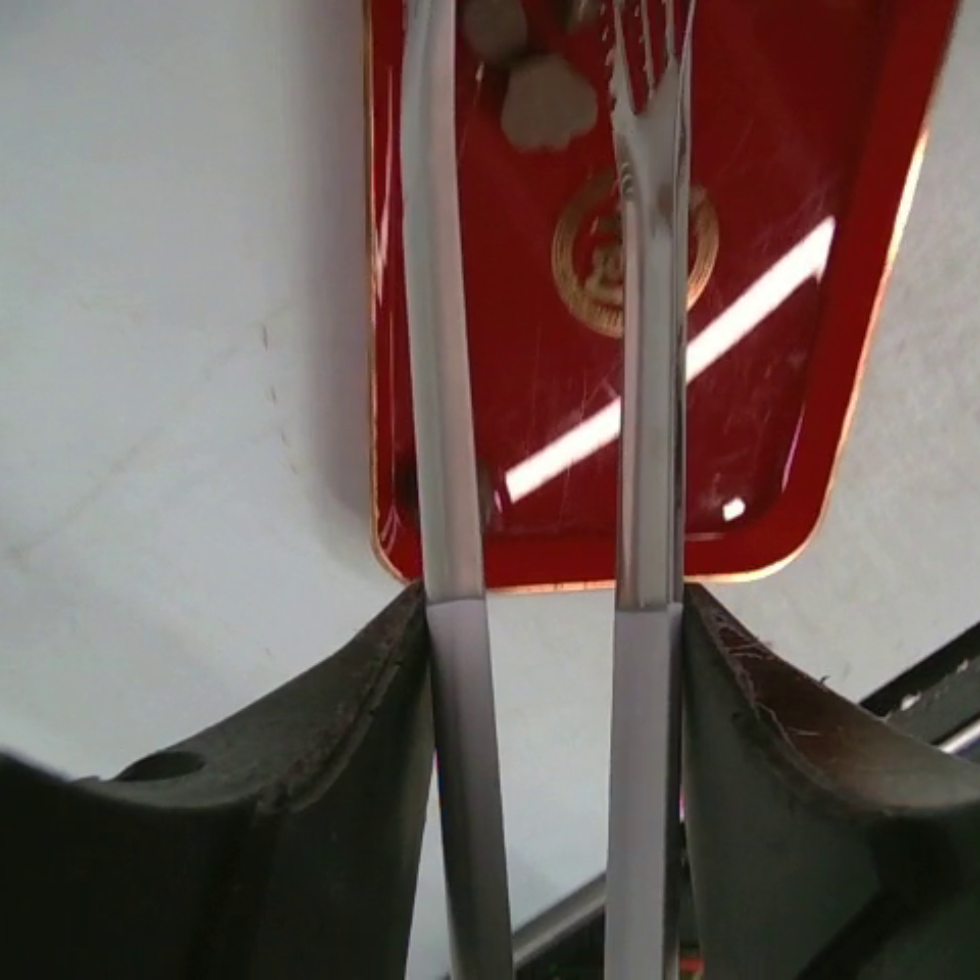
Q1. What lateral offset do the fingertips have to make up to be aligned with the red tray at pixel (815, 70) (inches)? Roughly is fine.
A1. 3 to the right

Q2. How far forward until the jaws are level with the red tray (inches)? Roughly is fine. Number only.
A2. 7

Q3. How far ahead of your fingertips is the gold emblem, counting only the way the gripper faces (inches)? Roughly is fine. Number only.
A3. 6

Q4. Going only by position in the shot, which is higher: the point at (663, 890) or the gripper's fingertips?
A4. the gripper's fingertips

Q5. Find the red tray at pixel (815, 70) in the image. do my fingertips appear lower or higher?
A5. lower

